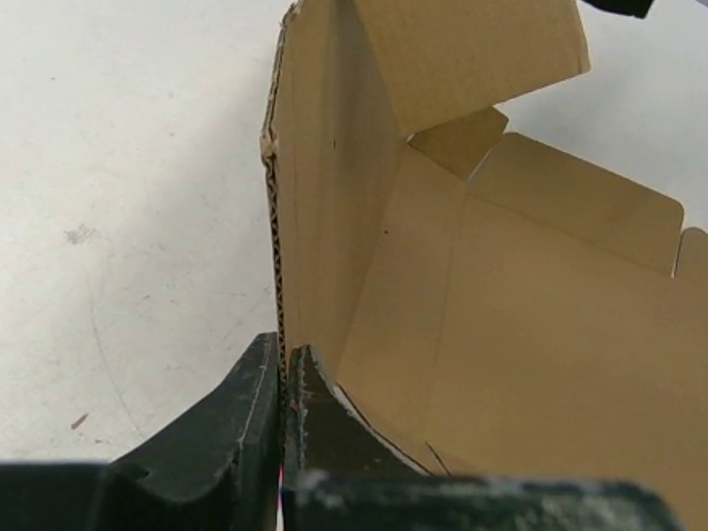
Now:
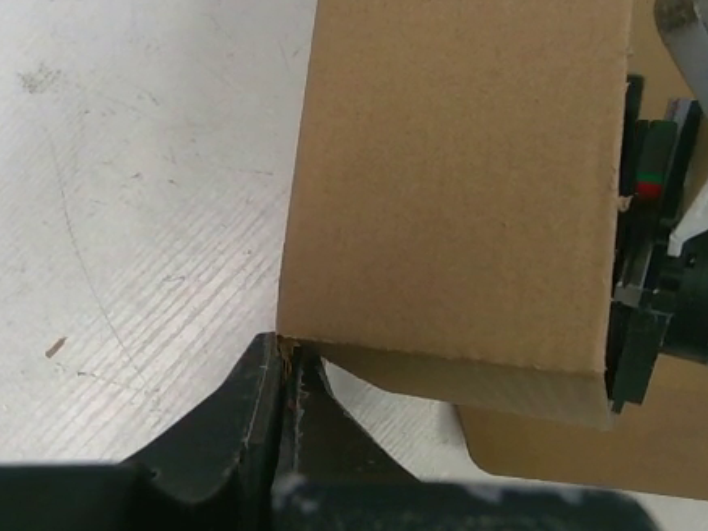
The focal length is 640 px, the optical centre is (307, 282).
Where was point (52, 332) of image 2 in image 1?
[77, 410]
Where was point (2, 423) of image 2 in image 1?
hidden
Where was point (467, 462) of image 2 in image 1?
hidden
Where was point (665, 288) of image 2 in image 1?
moved
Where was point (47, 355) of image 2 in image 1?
[72, 427]
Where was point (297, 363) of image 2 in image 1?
on the gripper
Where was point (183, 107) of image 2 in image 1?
[182, 252]
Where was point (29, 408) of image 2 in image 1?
hidden
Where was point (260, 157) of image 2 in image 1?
[236, 284]
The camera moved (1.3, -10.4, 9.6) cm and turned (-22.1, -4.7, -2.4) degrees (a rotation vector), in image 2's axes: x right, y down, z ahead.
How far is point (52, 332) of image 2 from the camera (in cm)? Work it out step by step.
In image 1: (77, 410)
Lens distortion: small
Corrected for the turn = (77, 410) rotated by (22.1, 4.7, 2.4) degrees = (135, 151)
Shift in y = 151 − 332 = -181 px
Pixels from centre = 151 − 282 = -131 px
Depth = (focal length × move down − pixels from centre × move ahead) / shift = (640 × (-10.4) − (-131) × 9.6) / (-181) = (-6656 − (-1257.6)) / (-181) = -5398.4 / (-181) = 29.8 cm
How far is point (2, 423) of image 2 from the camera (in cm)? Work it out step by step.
In image 1: hidden, so can't triangulate
Depth ≈ 29.5 cm
